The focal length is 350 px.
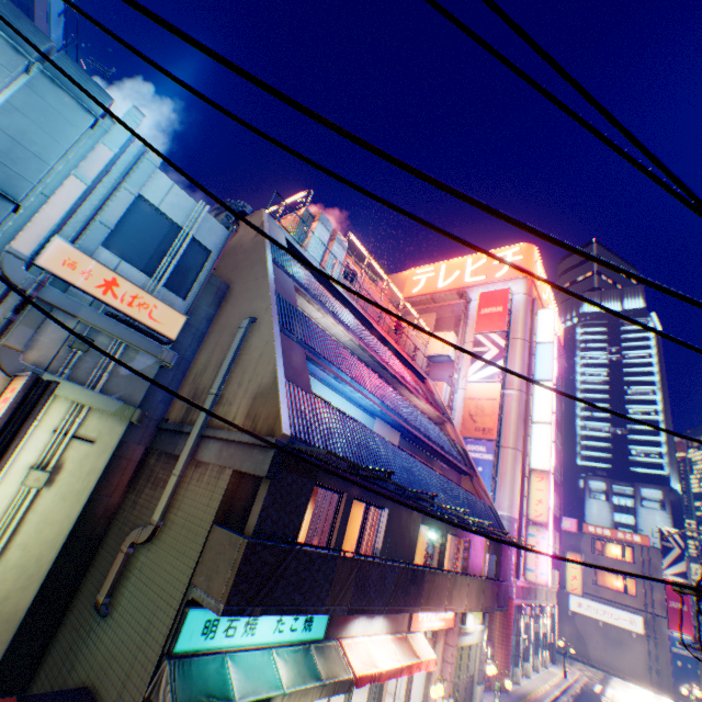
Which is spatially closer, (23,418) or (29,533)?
(23,418)

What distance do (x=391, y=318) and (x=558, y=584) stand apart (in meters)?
29.2

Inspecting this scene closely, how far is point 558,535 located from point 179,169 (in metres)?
41.2

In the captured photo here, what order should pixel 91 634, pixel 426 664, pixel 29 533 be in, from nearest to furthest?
pixel 29 533 < pixel 91 634 < pixel 426 664

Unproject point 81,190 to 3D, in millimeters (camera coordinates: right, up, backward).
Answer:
(-5340, 3187, -6961)

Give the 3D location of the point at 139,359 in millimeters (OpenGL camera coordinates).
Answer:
(-4780, -186, -7945)

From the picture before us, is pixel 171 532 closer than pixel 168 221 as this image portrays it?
Yes

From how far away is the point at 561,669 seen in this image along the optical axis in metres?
27.9

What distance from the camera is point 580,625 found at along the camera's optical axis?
36.5 meters

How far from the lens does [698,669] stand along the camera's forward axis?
106ft

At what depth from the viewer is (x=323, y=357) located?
11.6 metres

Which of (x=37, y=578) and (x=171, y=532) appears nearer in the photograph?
(x=37, y=578)

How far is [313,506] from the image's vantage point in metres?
10.3

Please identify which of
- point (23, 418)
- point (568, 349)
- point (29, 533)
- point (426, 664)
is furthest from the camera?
point (568, 349)

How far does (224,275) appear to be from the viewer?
13695mm

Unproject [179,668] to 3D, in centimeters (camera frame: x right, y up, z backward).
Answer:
(-308, -570, -630)

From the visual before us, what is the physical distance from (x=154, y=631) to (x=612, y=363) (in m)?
86.9

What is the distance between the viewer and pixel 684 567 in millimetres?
35812

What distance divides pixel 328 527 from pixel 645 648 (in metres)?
43.1

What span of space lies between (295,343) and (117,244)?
4961 millimetres

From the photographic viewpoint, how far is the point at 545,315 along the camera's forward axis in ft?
98.6

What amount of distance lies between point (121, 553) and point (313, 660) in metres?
5.24

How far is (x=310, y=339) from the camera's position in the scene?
1150 centimetres
